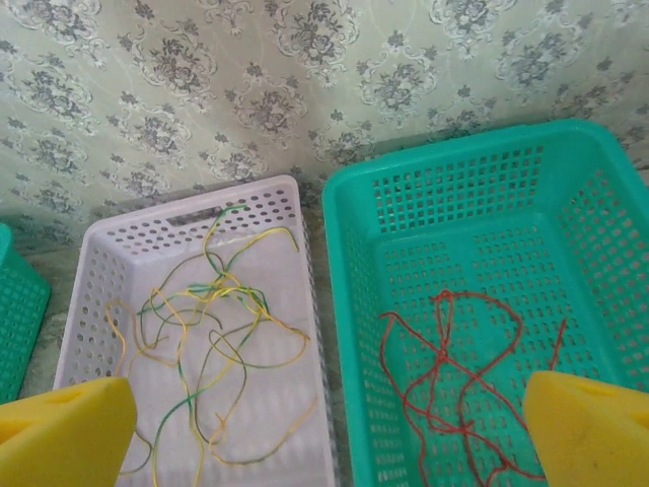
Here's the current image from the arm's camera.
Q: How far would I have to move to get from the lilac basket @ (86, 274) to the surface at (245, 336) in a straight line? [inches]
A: Estimated: 7.4 in.
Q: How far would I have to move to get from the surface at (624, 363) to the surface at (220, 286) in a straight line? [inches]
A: Estimated: 16.1 in.
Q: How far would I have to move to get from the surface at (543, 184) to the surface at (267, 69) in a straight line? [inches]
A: Estimated: 11.4 in.
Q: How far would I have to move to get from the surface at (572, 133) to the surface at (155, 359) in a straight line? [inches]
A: Estimated: 19.0 in.
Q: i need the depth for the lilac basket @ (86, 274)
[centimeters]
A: The depth is 43.0 cm.
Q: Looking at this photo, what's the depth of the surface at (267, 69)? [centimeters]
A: I'd estimate 32.4 cm.
